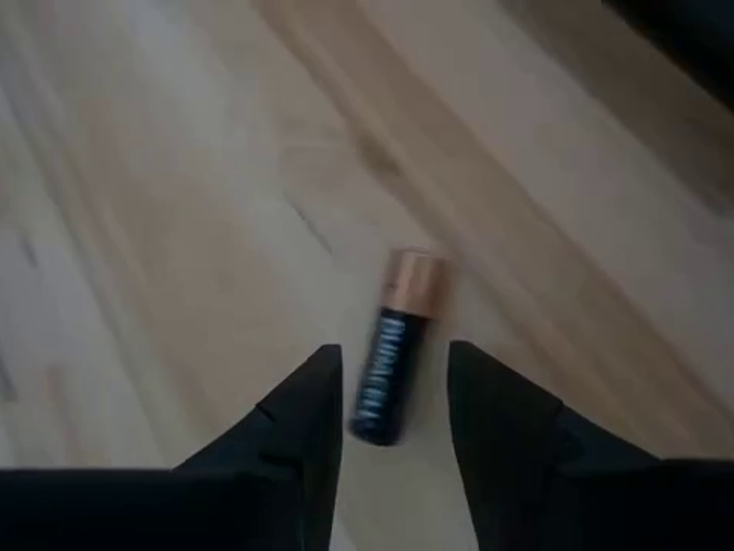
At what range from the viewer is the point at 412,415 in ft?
0.428

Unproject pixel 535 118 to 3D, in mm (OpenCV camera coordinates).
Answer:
(41, -39, 126)

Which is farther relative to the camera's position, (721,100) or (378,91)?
(378,91)

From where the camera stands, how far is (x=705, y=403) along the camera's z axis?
0.348 feet

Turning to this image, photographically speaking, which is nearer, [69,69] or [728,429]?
[728,429]

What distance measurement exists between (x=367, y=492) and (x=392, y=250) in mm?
65

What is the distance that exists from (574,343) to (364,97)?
8.8 cm

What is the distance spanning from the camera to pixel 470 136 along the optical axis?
132 millimetres

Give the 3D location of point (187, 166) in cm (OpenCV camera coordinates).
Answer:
(-6.3, -3.8, 17.2)

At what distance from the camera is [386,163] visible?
5.55 inches

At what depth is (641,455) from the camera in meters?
0.063

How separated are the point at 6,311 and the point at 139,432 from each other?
95mm

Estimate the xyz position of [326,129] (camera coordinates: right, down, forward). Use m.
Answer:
(-0.012, -0.044, 0.150)

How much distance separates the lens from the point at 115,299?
0.179 metres

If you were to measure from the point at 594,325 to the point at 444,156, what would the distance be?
5.6 cm

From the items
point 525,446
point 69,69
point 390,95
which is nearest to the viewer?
point 525,446

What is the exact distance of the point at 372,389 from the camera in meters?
0.119

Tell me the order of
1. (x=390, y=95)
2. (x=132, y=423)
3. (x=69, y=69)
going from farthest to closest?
(x=69, y=69) > (x=132, y=423) > (x=390, y=95)

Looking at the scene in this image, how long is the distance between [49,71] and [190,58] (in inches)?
3.35

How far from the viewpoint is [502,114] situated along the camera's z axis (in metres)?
0.129

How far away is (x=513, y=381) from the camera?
0.278ft

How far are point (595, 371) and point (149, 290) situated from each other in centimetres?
14.2

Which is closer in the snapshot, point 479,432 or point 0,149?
point 479,432
